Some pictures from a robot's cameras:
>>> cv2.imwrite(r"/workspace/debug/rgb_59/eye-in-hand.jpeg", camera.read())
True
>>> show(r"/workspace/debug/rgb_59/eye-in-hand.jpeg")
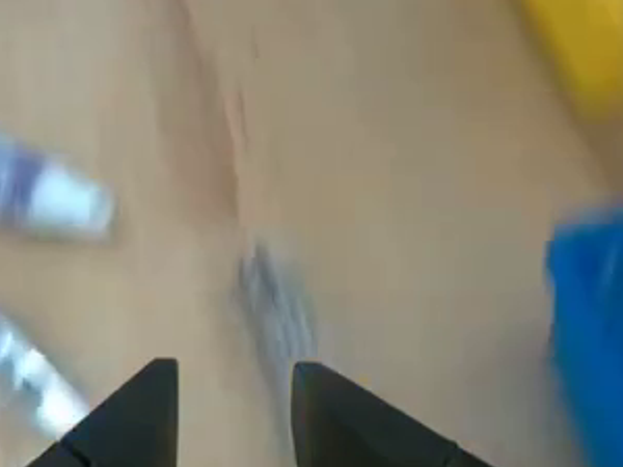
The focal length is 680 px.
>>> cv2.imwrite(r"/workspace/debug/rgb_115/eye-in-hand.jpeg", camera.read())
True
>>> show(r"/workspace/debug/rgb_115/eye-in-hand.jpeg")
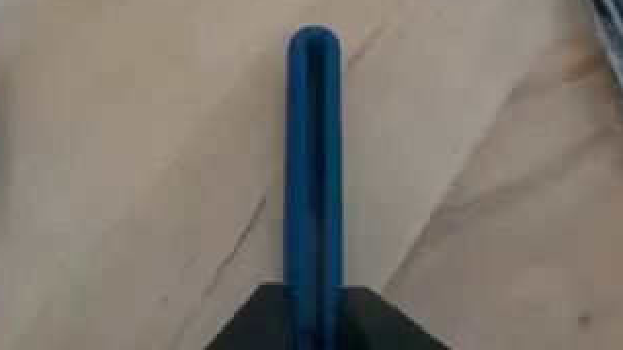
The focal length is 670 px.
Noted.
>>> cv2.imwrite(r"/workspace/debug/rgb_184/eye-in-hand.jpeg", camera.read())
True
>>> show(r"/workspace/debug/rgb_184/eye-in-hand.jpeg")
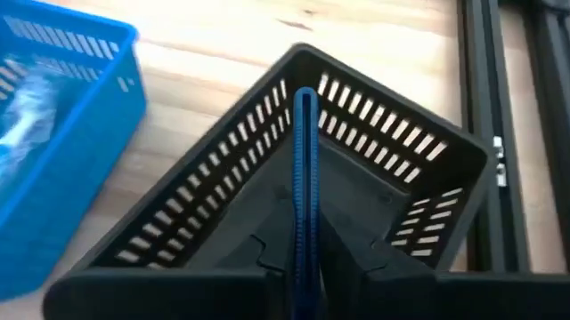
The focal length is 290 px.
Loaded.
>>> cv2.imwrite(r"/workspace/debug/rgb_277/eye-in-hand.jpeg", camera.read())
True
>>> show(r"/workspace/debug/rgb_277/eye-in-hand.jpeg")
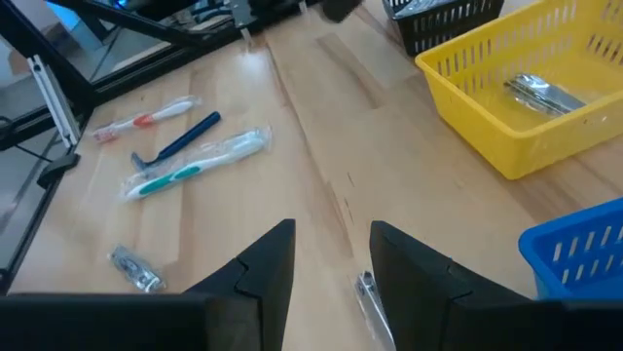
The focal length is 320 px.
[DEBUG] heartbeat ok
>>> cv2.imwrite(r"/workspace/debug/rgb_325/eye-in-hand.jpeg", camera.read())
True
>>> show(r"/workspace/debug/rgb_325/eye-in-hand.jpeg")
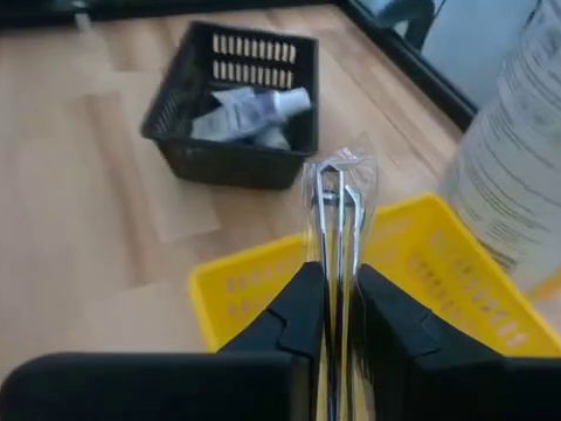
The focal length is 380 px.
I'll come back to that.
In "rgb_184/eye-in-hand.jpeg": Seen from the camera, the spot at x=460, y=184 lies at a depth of 13.8 cm.
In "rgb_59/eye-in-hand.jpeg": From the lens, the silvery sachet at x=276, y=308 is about 21.6 cm away.
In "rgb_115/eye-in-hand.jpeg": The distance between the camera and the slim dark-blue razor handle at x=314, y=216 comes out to 10.7 cm.
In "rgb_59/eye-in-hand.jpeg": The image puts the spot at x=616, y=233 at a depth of 16.1 cm.
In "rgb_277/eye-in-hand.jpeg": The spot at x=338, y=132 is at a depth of 30.5 cm.
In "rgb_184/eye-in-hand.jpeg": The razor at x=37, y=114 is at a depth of 17.9 cm.
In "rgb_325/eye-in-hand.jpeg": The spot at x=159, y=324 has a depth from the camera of 22.2 cm.
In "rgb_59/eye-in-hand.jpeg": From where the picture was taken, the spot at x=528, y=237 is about 22.4 cm away.
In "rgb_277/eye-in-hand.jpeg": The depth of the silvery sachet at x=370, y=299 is 19.2 cm.
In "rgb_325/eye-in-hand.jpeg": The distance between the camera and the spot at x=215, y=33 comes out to 33.4 cm.
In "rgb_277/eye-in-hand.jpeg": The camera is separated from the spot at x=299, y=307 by 20.5 cm.
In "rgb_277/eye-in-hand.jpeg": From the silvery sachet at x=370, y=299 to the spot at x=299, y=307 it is 4.7 cm.
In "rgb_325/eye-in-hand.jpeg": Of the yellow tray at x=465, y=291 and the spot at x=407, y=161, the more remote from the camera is the spot at x=407, y=161.
